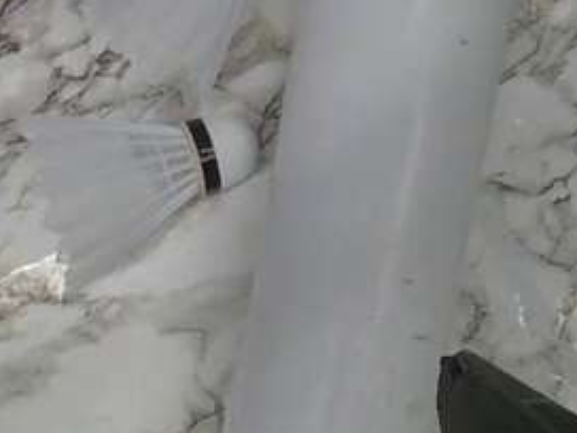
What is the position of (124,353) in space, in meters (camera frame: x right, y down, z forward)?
(-0.063, 0.052, 0.312)

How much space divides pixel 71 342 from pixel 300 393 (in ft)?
0.349

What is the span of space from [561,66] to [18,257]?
0.211m

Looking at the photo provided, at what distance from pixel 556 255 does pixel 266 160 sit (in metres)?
0.111

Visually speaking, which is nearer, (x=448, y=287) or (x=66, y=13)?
(x=448, y=287)

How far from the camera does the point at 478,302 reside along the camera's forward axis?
1.014 feet

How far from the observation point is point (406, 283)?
24.6 cm

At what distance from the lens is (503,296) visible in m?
0.309

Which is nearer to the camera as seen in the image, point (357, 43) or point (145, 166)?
point (357, 43)

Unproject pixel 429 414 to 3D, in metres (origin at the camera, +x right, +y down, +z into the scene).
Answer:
(0.044, 0.062, 0.259)

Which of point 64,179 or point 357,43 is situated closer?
point 357,43

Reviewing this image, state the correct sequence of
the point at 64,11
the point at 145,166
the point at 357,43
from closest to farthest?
the point at 357,43
the point at 145,166
the point at 64,11

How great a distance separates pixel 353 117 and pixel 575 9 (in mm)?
110

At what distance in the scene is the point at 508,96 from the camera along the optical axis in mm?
305

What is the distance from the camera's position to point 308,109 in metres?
0.253

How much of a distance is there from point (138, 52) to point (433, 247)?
132 mm

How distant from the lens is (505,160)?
306 millimetres

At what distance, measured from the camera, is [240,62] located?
306mm

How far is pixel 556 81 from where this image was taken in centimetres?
30.4

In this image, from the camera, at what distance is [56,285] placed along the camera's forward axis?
311 mm

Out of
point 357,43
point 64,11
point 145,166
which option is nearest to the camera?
point 357,43

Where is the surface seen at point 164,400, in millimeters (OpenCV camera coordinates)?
(-48, 70, 313)

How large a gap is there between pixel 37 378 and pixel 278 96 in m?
0.142
